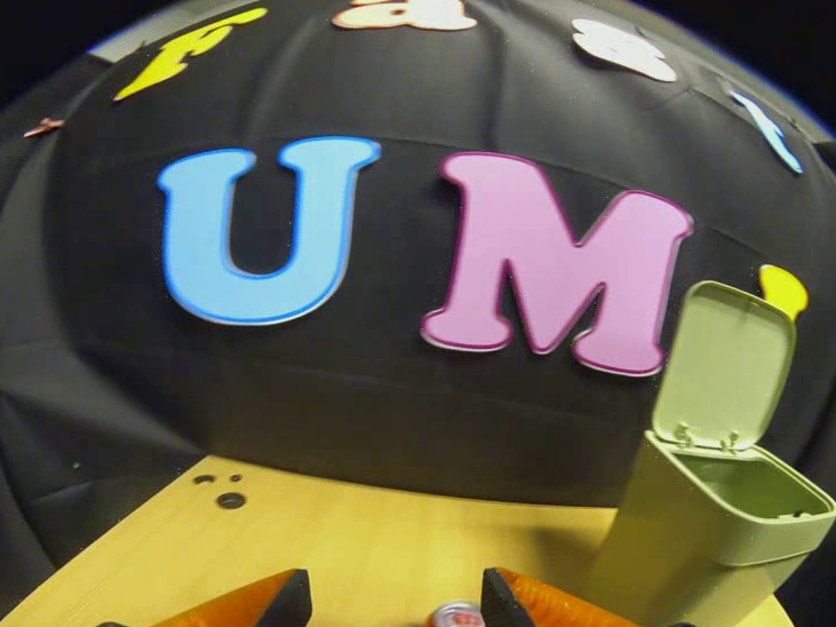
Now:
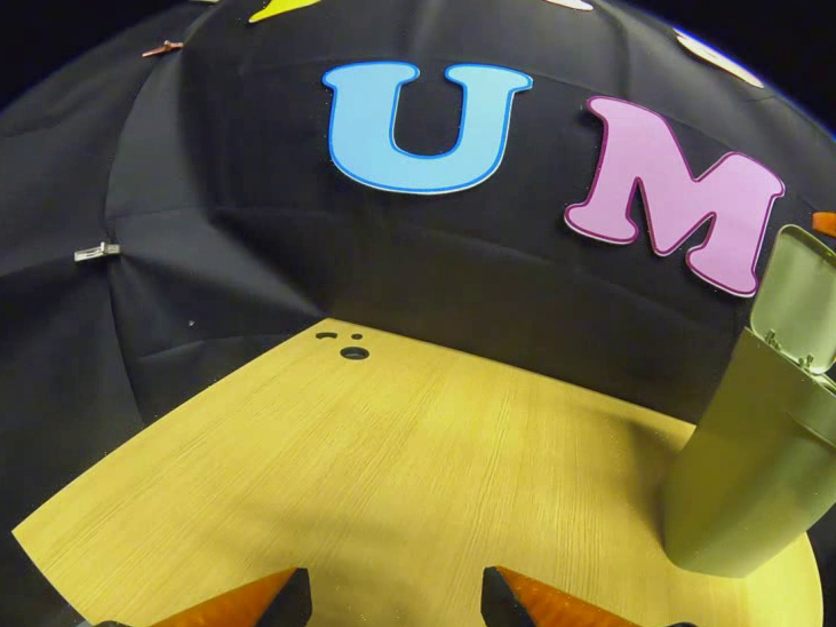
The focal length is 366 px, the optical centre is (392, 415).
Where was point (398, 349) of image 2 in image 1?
[277, 490]
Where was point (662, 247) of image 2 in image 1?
[543, 343]
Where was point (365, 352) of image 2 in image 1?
[243, 498]
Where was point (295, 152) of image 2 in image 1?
[144, 273]
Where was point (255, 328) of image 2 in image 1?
[139, 469]
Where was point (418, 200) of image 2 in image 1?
[261, 332]
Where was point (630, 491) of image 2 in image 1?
hidden
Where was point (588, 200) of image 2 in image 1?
[448, 303]
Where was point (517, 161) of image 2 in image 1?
[365, 263]
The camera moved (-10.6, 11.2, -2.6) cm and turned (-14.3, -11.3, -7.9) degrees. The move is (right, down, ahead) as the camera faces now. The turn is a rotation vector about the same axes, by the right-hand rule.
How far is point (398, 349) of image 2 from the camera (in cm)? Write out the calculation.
Same point in image 1: (277, 490)
Lens distortion: too large to triangulate
Depth by eye ≈ 72.5 cm
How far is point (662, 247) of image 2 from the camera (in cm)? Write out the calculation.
Same point in image 1: (543, 343)
Lens distortion: too large to triangulate
Depth by eye ≈ 39.0 cm
